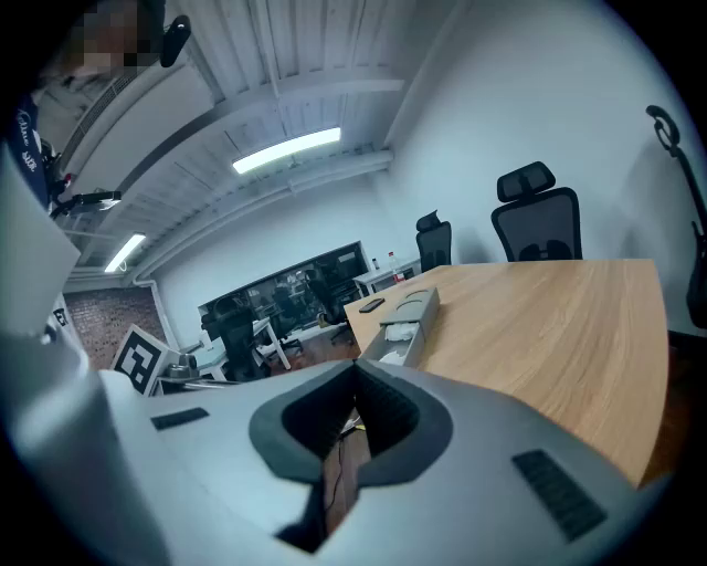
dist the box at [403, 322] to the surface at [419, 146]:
7.8 feet
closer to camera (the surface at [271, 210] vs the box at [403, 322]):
the box at [403, 322]
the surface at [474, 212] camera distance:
4.8 feet
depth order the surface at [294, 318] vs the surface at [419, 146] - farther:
the surface at [294, 318]
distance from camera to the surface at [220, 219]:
7.3 feet
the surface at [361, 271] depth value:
10.3 feet
